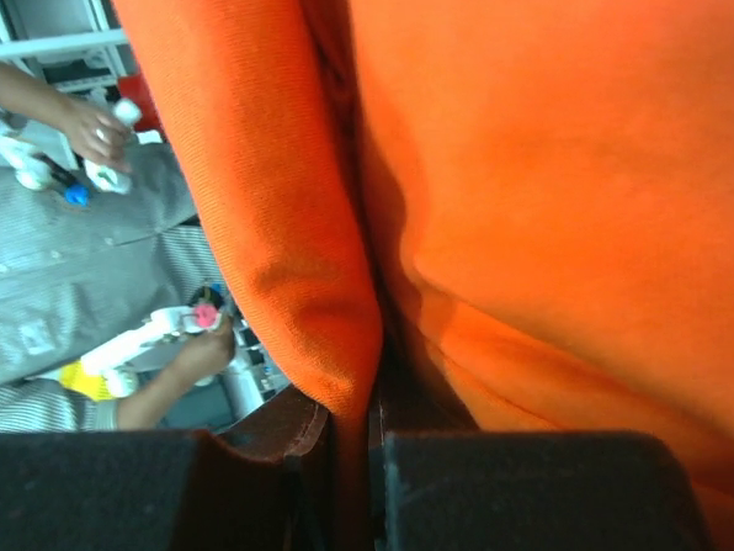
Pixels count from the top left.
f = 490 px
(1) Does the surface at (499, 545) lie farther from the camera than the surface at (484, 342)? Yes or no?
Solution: No
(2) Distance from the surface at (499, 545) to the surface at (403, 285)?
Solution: 7.6 centimetres
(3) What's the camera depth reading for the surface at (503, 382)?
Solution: 8.7 centimetres
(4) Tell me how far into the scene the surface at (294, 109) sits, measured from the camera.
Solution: 8.8 centimetres
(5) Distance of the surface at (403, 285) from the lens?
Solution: 10.4 centimetres
